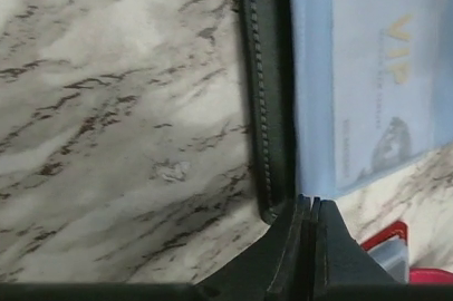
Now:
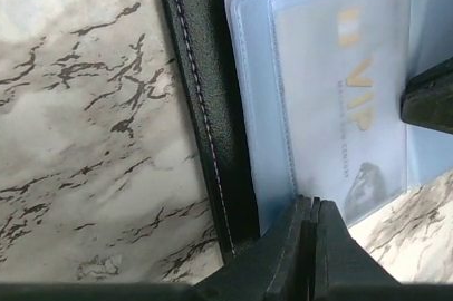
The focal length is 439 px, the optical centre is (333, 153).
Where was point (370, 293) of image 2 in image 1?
on the gripper
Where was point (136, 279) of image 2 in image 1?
[199, 189]
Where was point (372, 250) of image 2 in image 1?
[396, 204]
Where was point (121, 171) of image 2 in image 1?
[199, 77]
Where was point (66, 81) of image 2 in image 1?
out of view
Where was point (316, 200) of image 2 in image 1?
on the gripper
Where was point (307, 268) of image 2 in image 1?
on the gripper
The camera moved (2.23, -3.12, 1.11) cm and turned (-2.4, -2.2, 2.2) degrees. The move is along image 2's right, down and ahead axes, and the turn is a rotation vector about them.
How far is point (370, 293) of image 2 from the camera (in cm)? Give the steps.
Same point in image 1: it moves with the camera, so can't triangulate
Estimated depth: about 3.3 cm
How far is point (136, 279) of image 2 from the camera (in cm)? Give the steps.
Same point in image 1: (199, 189)
Lens distortion: small
Without the rotation = (199, 189) rotated by (2.4, 2.2, -2.2) degrees = (219, 175)
Disparity in y = 175 - 279 = -104 px
Pixels from centre = 175 - 153 = 22 px
Depth = (focal length * move down - pixels from centre * move ahead) / disparity = (439 * (-3.12) - 22 * 1.11) / (-104) = (-1369.68 - 24.42) / (-104) = -1394.1 / (-104) = 13.4 cm
